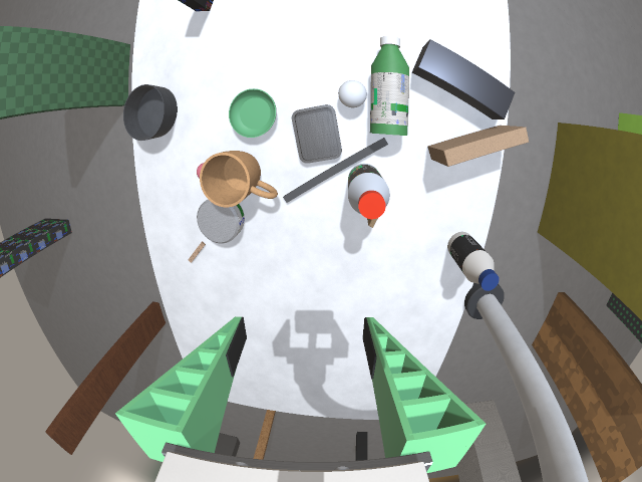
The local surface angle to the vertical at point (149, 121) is 90 deg.
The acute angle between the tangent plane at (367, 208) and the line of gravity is 90 deg.
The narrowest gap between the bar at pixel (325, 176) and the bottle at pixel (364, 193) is 0.2 inches.
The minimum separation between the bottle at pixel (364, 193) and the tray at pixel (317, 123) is 1.1 inches.
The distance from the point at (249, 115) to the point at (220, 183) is 4.9 inches.
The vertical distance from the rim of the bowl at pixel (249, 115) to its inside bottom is 0.6 inches.
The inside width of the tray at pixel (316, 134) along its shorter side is 2.3 inches.
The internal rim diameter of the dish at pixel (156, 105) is 4.0 inches.
